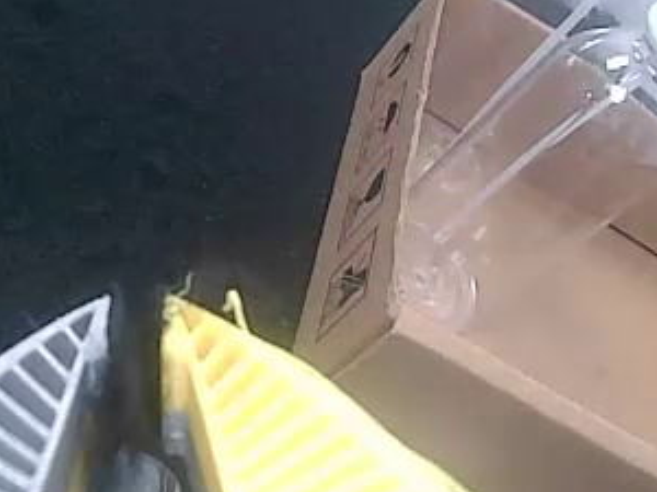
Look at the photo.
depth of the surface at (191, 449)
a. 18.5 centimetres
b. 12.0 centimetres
b.
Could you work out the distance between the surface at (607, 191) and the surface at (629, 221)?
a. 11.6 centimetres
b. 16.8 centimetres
a.
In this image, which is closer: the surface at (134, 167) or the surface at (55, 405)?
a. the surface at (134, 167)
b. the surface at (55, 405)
b.
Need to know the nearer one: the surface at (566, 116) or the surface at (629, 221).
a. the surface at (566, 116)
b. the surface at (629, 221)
a.
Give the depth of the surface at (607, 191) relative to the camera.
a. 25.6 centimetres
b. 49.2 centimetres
a.
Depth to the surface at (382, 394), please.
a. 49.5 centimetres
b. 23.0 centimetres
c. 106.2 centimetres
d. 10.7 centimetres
b.
